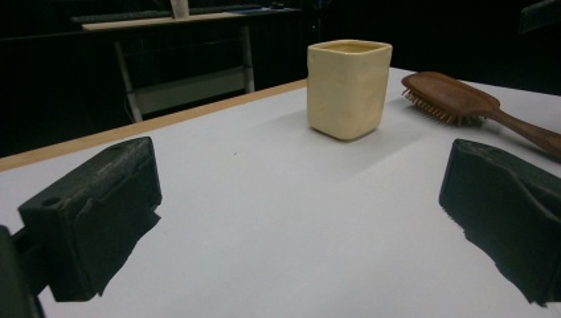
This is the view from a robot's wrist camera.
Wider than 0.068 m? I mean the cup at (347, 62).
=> yes
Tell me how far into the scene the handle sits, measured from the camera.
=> 0.317 m
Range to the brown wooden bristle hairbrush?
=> 0.386 m
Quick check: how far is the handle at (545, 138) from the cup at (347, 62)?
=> 0.236 m
